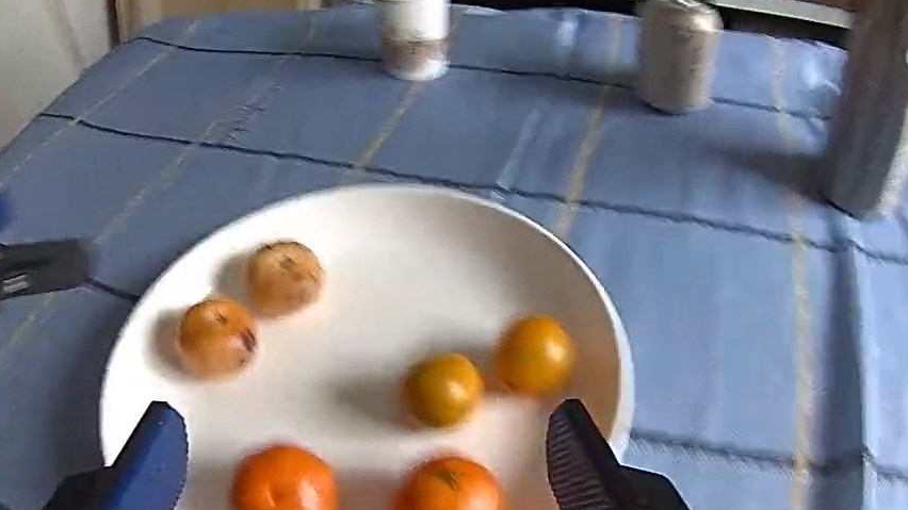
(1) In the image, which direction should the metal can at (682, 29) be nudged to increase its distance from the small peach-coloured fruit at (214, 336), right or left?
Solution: right
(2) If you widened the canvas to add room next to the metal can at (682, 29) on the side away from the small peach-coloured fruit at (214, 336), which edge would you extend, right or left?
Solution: right
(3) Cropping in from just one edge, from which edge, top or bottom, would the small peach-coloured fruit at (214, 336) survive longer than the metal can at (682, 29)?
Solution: top
